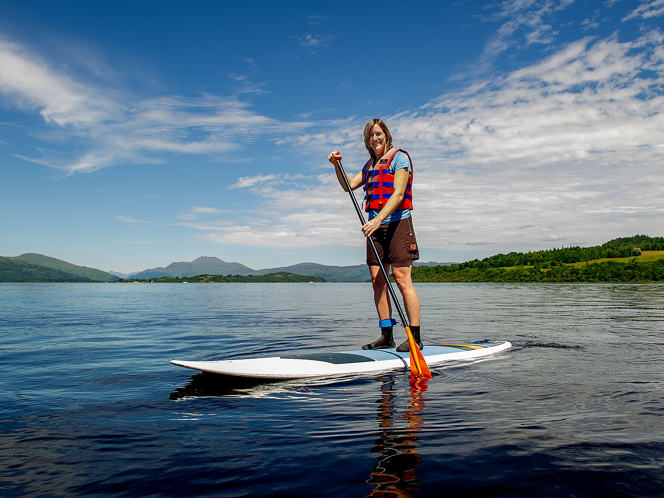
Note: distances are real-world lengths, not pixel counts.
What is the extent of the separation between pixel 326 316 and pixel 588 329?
987 centimetres

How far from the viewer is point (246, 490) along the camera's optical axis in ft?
7.65

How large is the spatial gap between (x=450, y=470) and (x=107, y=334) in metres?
11.0

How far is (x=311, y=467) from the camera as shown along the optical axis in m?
2.62

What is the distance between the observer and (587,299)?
25849 mm

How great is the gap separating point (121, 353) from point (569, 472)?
7.92 metres

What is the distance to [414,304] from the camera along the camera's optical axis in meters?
6.12

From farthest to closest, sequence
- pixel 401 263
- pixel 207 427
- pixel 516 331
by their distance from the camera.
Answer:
pixel 516 331 > pixel 401 263 > pixel 207 427

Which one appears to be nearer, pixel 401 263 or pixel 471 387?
pixel 471 387

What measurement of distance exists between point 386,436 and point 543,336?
7758mm

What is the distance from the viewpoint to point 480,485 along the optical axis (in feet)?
7.70

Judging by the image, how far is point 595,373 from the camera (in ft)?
17.4

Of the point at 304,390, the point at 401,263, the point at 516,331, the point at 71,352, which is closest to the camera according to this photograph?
the point at 304,390

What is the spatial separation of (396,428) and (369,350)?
3107 mm

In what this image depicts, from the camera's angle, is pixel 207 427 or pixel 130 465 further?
pixel 207 427

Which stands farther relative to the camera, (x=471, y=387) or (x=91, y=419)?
(x=471, y=387)

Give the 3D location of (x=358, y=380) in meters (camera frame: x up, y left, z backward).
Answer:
(-1.69, -0.34, -5.11)

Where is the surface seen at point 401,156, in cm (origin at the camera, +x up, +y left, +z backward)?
(147, -111, -633)

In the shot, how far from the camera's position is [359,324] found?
1369 cm

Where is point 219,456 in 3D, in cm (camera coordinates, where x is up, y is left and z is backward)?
(-146, 78, -281)

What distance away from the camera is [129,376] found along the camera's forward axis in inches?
224

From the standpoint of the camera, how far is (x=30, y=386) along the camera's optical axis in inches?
205

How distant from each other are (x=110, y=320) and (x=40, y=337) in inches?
206
